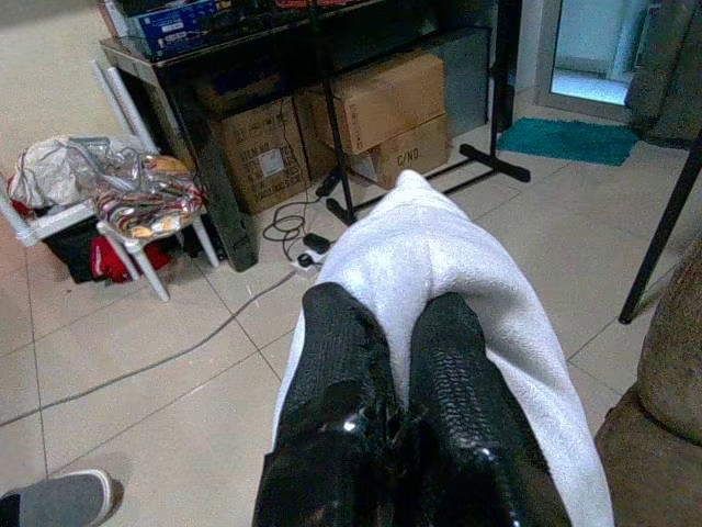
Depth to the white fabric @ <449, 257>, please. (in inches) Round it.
3 in
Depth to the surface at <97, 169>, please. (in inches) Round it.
50 in
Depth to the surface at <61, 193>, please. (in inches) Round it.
58 in
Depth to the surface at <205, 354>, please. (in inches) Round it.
48 in
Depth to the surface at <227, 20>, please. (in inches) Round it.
51 in
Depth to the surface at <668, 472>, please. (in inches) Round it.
19 in
